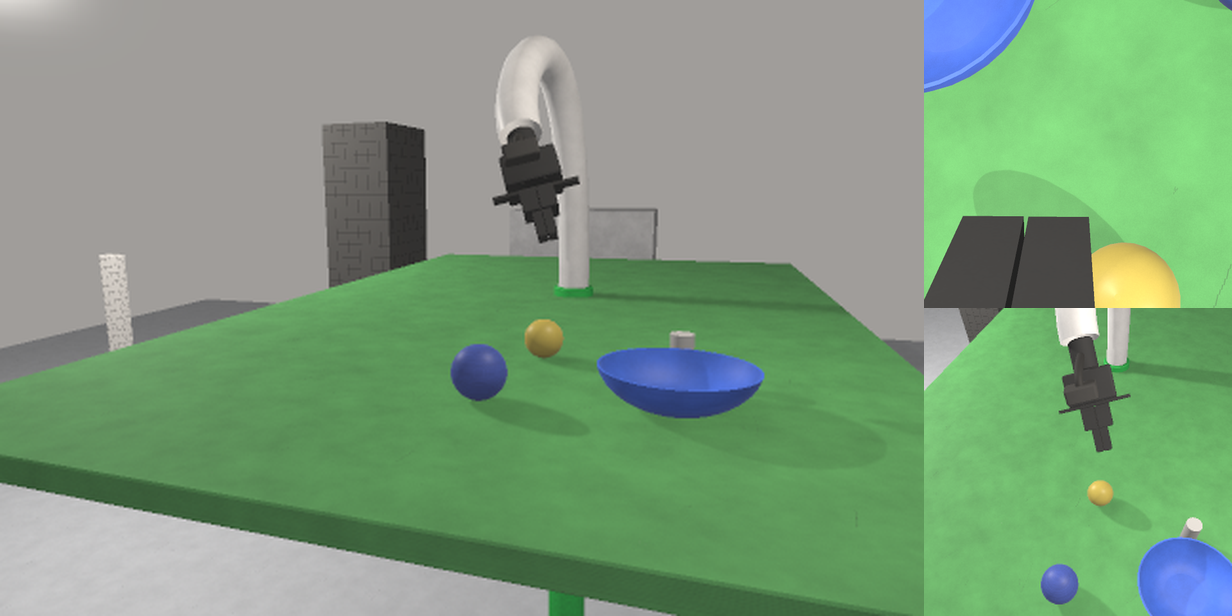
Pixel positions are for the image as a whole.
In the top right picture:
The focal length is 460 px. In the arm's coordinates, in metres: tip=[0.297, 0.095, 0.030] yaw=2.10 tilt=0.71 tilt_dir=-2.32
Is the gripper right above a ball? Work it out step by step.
Ball: at (1132, 278)
Going straight down, the gripper lands at: (1109, 276)
Offset right in the image: about 0.011 m
Offset up in the image: about -0.001 m
Image right, in the arm's axes = (cos(yaw), sin(yaw)) = (cos(2.10), sin(2.10)) = (-0.505, 0.863)
Image up, in the arm's axes = (-sin(yaw), cos(yaw)) = (-0.863, -0.505)
Move = offset right * image right + offset up * image up = 0.011 * (-0.505, 0.863) + (-0.001) * (-0.863, -0.505) = (-0.005, 0.010) m
Goal = tip + move = (0.297, 0.095) + (-0.005, 0.010) = (0.292, 0.105) m
Length of the move = sqrt((-0.005)^2 + 0.010^2) = 0.011 m
Lined up (within 0.02 m)? 0.011 < 0.02, so yes
